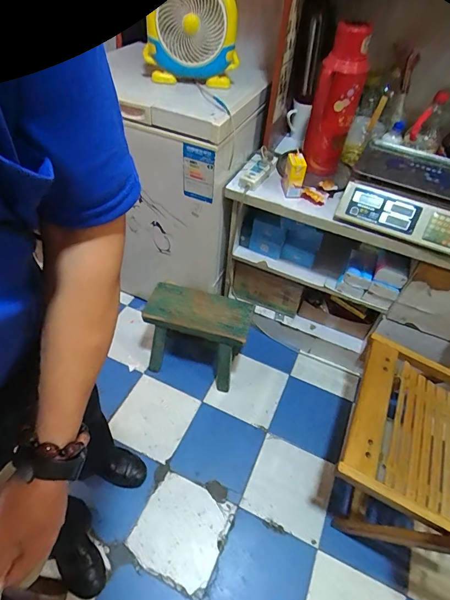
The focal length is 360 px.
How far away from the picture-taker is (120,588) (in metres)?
0.93

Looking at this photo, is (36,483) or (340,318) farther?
(340,318)

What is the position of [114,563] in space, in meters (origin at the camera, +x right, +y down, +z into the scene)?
(-0.293, 0.699, 0.960)

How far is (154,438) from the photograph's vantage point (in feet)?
3.87

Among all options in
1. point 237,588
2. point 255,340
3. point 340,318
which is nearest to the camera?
point 237,588

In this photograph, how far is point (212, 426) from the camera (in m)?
1.22

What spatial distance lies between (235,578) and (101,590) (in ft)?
1.13

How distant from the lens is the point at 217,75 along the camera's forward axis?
3.502ft

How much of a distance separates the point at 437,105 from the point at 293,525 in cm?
126.4

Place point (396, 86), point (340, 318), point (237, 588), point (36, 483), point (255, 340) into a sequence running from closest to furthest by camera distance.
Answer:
point (36, 483) < point (237, 588) < point (396, 86) < point (340, 318) < point (255, 340)

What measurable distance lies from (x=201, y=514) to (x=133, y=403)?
413mm

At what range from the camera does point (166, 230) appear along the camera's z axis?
3.982ft

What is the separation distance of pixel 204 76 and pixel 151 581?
1.41 meters

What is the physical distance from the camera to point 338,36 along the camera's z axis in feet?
3.20

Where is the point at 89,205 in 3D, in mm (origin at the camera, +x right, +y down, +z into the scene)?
(-108, -76, 289)

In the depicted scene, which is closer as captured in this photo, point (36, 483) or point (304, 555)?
point (36, 483)

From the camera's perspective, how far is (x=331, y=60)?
995 millimetres

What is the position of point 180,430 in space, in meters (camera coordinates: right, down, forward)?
(-0.147, 0.433, 1.198)

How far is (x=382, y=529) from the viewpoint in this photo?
3.037 feet

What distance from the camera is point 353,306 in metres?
1.25

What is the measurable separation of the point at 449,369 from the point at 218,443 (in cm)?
73.5

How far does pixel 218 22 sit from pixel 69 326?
3.252 feet
